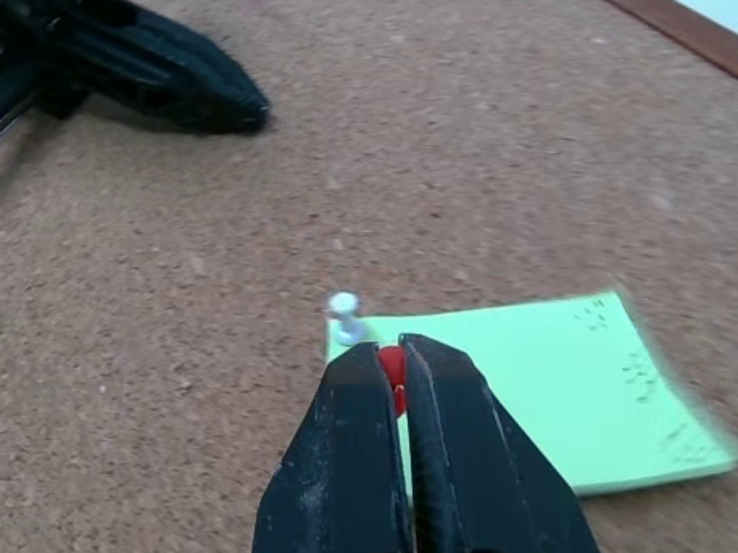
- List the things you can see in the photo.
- Cork board, paper note, white pushpin, small red object, black gripper fingers, another dark object
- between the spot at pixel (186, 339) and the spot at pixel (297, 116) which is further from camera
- The spot at pixel (297, 116)
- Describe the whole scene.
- Black gripper fingers hold a small red object in front of a brown cork board. A light green note with some dark marks along one side is on the board, with a white pushpin at its corner. Another dark object is at the upper left, and part of a brown frame shows at the upper right.
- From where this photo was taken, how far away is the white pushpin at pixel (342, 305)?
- 15.1 cm
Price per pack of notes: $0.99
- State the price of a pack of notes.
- $0.99
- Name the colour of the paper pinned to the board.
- Light green
